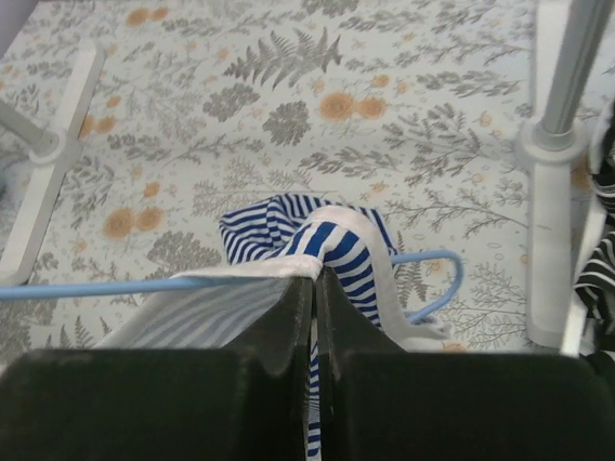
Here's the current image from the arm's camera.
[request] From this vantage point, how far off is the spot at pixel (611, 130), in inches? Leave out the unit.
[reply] 10.8
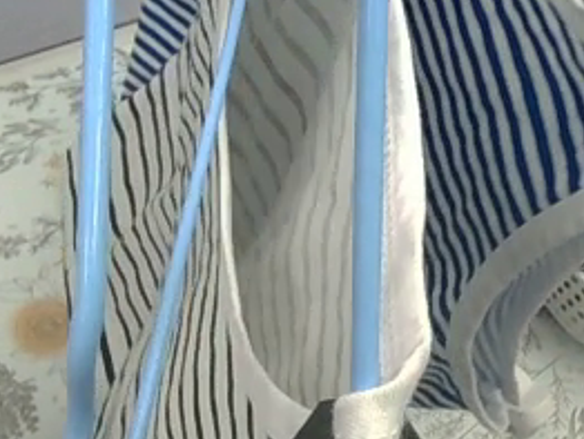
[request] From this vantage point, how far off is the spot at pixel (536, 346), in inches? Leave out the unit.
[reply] 23.9
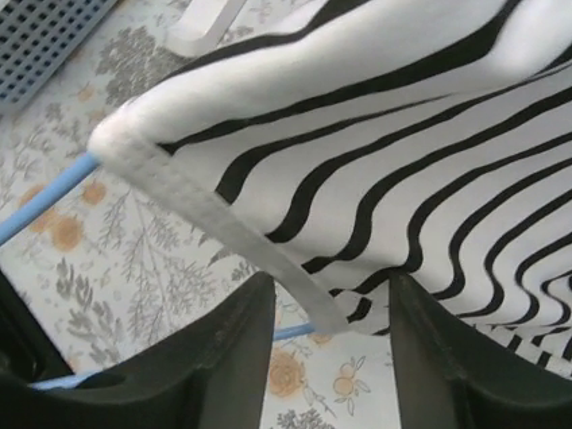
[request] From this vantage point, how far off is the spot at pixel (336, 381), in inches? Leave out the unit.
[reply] 13.4
